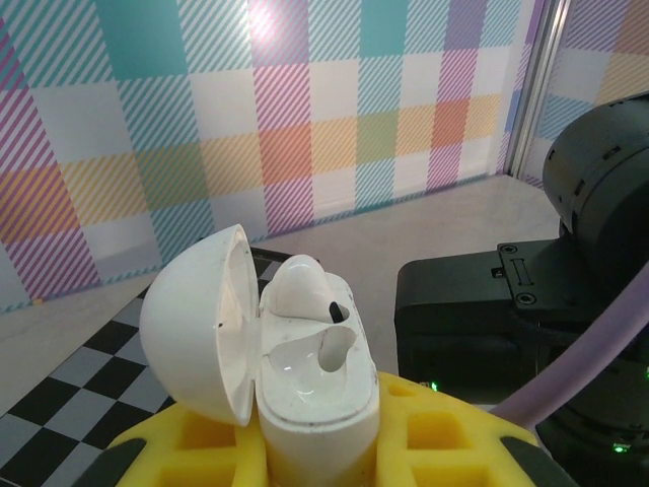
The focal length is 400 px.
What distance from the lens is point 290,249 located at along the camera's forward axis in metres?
0.62

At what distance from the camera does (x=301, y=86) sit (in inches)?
23.33

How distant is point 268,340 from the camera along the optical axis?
7.2 centimetres

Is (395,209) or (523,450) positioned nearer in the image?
(523,450)

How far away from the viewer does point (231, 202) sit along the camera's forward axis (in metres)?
0.62

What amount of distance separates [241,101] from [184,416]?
0.55m

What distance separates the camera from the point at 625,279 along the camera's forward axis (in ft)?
0.43

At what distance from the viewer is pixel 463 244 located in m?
0.63

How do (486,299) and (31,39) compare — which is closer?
(486,299)

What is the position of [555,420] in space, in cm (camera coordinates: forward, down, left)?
(20.4, 9.1, -12.2)

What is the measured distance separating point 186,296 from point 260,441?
0.03 m

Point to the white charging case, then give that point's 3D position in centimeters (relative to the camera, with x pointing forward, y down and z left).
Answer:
[304,386], at (6.4, 2.3, 0.2)

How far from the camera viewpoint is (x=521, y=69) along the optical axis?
0.81 meters

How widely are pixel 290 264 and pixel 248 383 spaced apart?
1.01 inches

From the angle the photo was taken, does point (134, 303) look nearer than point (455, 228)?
Yes

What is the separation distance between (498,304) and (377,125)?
57.8 cm

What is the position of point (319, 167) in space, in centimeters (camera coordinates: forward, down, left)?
(67.3, -13.0, -0.2)

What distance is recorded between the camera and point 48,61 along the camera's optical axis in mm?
437
